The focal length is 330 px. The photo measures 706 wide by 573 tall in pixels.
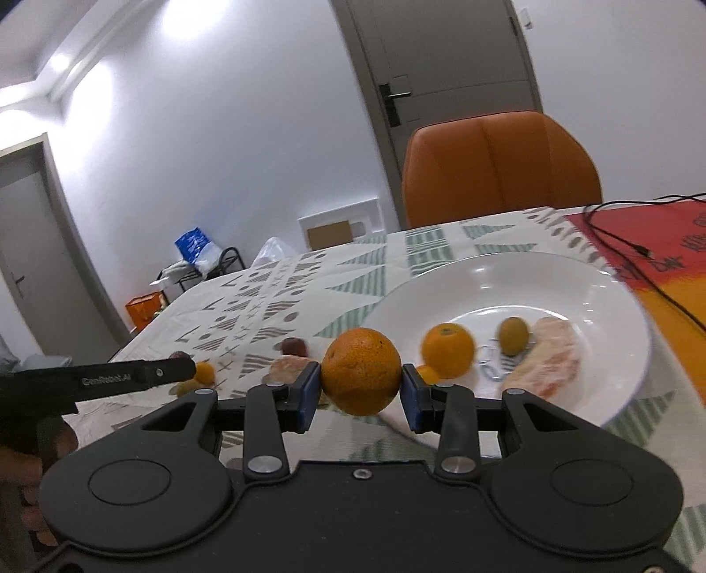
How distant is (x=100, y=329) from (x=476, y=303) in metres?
2.998

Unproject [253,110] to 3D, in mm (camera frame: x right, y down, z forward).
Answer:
(-600, -992, 1549)

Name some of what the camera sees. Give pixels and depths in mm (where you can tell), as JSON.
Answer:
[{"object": "black cable", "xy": [643, 251]}, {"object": "pomelo slice", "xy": [547, 359], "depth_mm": 180}, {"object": "orange", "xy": [361, 370], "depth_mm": 116}, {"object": "white plate", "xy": [618, 309], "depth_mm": 180}, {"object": "green fruit", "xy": [513, 335], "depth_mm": 211}]

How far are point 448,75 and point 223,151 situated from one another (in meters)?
1.306

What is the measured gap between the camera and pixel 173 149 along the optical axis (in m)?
1.696

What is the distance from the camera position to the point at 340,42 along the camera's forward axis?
131.7 cm

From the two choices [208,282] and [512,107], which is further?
[512,107]

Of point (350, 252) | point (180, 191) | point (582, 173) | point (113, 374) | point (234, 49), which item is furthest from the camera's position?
point (180, 191)

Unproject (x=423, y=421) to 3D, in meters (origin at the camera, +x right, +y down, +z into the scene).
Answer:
(0.018, 0.039, 0.092)

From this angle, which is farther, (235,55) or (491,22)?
(235,55)

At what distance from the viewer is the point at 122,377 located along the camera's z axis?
0.145 m

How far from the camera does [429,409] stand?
0.301ft

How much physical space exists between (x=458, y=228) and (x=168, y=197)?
2.069 m

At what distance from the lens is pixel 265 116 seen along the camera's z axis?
1562mm

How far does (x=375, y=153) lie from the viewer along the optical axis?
1591mm

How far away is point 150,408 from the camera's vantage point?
0.936 feet

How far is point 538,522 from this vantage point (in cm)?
3.7

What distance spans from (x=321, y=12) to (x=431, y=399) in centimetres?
187.4
